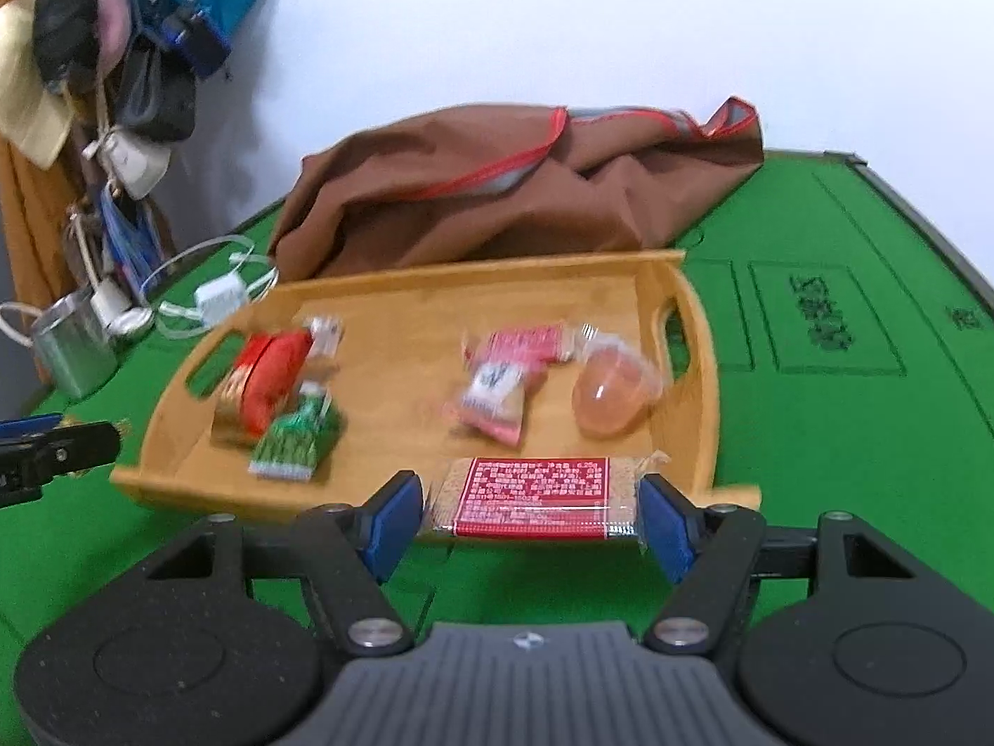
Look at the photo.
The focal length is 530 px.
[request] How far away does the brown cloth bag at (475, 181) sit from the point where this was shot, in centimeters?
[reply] 39.1 cm
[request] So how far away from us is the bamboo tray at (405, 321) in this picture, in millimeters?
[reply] 397 mm
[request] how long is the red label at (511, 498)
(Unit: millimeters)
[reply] 42 mm
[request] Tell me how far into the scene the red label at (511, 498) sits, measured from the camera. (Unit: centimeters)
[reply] 14.4 cm
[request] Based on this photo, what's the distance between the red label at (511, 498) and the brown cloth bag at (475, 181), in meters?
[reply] 0.305 m
